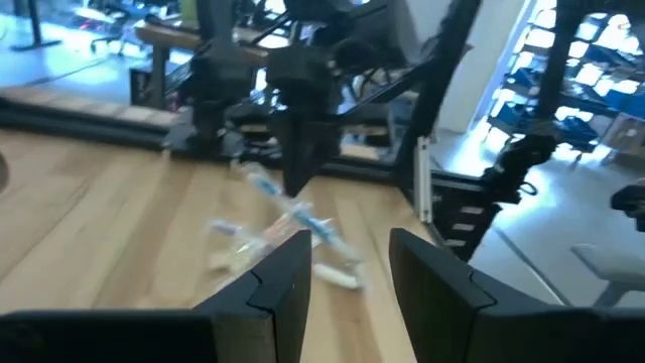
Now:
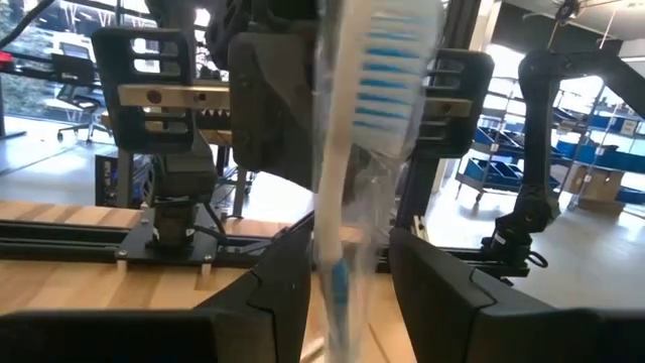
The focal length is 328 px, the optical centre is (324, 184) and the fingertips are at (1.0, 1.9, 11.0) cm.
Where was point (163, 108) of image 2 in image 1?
[212, 14]
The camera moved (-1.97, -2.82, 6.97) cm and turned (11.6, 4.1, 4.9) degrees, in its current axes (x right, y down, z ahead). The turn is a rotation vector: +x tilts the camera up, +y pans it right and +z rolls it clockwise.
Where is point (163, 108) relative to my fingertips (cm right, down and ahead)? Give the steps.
Same point in image 1: (212, 14)
Lens distortion: small
Corrected for the turn = (212, 14) rotated by (-11.6, -4.1, -4.9) degrees = (184, 98)
Disparity in x = 184 - 163 = 21 px
Pixels from centre = 184 - 324 = -140 px
Depth = (focal length * move right - pixels from centre * move ahead) / disparity = (328 * (-1.97) - (-140) * 6.97) / 21 = (-646.16 - (-975.8)) / 21 = 329.64 / 21 = 15.7 cm
Right of the camera = (x - centre x) * depth / focal length = (163 - 324) * 15.7 / 328 = -7.7 cm
Down from the camera = (y - centre y) * depth / focal length = (108 - 184) * 15.7 / 328 = -3.6 cm
Offset = (right, down, depth) - fingertips = (-7.7, -3.6, 15.7) - (1.0, 1.9, 11.0) = (-8.7, -5.5, 4.7) cm
Between the fingers? no
